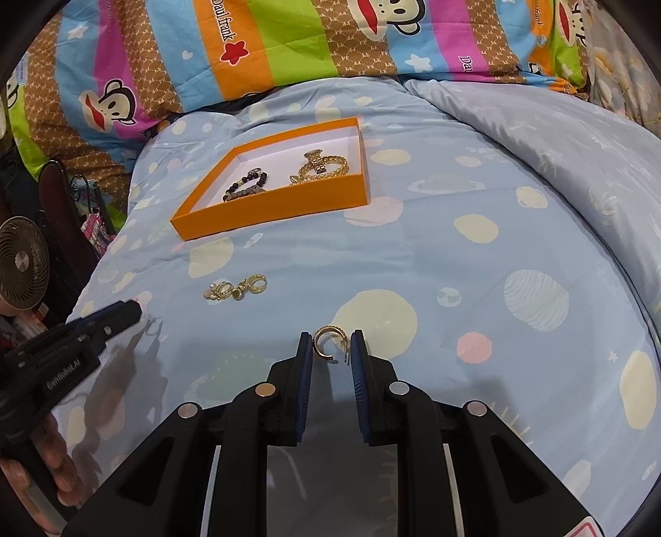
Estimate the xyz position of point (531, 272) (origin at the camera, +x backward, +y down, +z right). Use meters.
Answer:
(-0.131, -0.004, 0.130)

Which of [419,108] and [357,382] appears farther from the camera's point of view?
[419,108]

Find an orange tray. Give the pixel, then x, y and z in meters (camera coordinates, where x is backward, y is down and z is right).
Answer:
(231,223), at (-0.231, -0.053, -0.096)

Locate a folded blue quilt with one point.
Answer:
[537, 136]

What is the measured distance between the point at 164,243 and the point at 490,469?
1.140ft

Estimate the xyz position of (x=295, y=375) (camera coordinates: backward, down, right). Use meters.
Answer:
(-0.085, 0.034, -0.013)

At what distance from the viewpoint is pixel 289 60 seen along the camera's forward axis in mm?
428

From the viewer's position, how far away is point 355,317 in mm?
143

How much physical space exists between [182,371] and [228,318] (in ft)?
0.164

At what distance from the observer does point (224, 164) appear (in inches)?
13.23

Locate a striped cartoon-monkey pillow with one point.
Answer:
[247,37]

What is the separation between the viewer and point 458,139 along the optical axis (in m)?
0.279

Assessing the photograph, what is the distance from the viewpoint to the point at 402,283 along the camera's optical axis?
151 millimetres

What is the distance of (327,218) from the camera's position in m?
0.208

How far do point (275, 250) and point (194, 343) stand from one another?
94 mm

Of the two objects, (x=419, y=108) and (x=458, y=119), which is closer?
(x=458, y=119)

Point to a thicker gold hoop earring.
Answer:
(326, 343)

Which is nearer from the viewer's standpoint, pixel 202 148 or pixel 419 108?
pixel 419 108

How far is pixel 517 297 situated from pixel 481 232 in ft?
0.194

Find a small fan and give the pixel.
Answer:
[20, 269]

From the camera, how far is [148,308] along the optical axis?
0.636 ft

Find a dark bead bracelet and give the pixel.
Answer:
[247,184]

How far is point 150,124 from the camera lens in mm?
480
